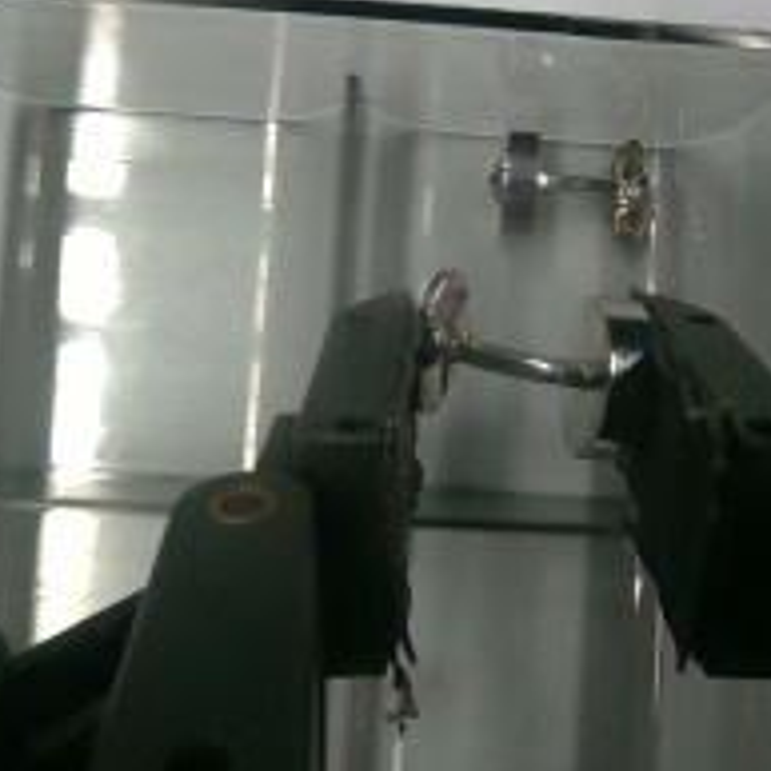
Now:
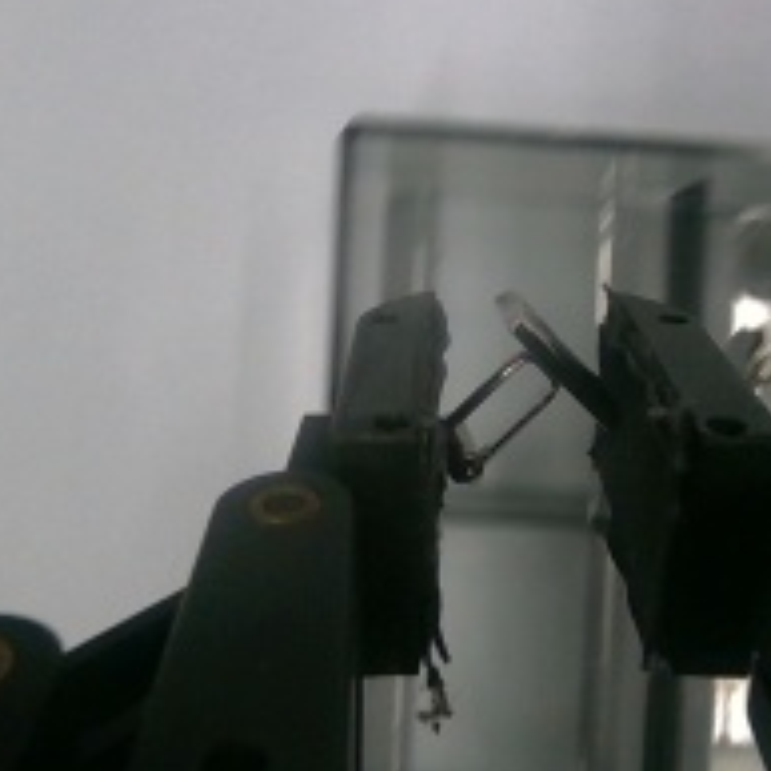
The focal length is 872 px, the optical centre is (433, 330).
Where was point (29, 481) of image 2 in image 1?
out of view
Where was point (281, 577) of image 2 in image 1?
on the gripper
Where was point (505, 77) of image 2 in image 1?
out of view
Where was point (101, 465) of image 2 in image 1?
out of view
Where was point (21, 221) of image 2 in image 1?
out of view
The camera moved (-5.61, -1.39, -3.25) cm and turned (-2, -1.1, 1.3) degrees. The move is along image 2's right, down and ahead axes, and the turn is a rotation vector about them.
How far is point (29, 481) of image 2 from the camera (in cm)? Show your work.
Same point in image 1: out of view, so can't triangulate
Depth by eye: about 17.0 cm
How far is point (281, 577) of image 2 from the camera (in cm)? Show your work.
Same point in image 1: it moves with the camera, so can't triangulate
Depth by eye: about 6.4 cm
